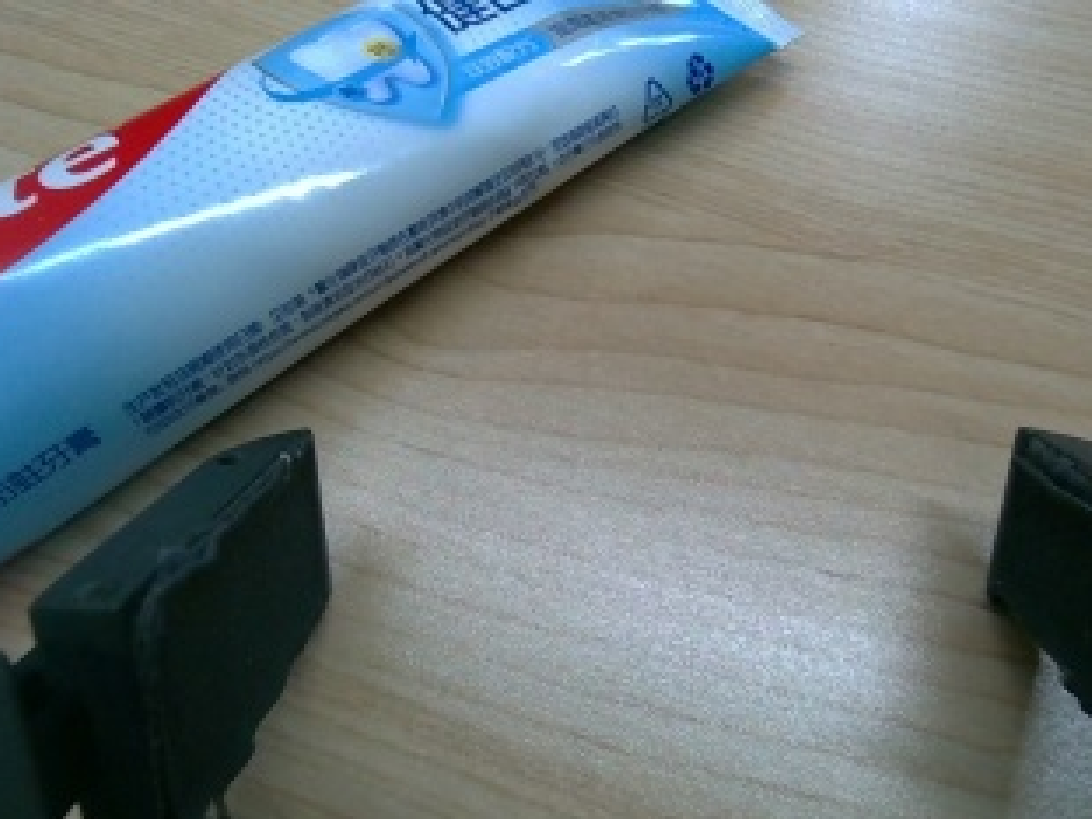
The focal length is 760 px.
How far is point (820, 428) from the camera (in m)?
0.113
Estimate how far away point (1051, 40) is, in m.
0.151
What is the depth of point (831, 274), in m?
0.125
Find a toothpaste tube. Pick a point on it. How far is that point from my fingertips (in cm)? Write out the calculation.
Where the fingertips would meet: at (650, 463), depth ≈ 11.2 cm
Toothpaste tube: at (92, 306), depth ≈ 8.9 cm
Forward = object depth − fingertip depth = 8.9 − 11.2 = -2.3 cm
Right of the fingertips ≈ -6.7 cm
Down from the fingertips ≈ -2.0 cm
Distance = √(forward² + right² + down²) = √((-2.3)² + (-6.7)² + (-2.0)²) = 7.4 cm
